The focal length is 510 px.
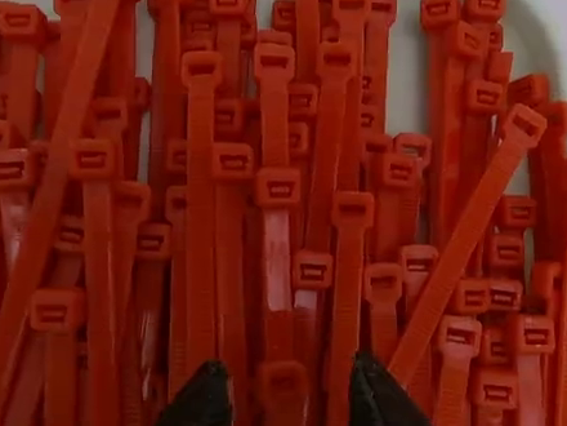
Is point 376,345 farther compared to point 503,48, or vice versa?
point 503,48

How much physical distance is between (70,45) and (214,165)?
0.150ft

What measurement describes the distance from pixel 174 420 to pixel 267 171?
5.3cm

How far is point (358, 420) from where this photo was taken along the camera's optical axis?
8.5cm

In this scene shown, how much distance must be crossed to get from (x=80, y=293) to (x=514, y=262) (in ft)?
0.33

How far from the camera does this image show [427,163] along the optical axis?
0.405 ft

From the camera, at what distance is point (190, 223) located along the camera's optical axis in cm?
10.8

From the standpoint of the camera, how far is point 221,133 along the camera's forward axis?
114 mm

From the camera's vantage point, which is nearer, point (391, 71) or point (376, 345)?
point (376, 345)

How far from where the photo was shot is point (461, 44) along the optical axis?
12.1 centimetres

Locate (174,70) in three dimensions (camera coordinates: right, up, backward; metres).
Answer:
(-0.026, 0.034, -0.120)

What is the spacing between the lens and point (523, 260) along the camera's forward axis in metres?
0.13

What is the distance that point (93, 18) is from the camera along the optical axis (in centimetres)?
11.3

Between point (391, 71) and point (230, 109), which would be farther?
point (391, 71)

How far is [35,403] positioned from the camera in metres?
0.10

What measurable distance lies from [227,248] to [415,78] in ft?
0.23

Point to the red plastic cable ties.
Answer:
(251, 207)

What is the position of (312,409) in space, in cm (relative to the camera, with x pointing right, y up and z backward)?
(0.6, -4.2, -10.9)
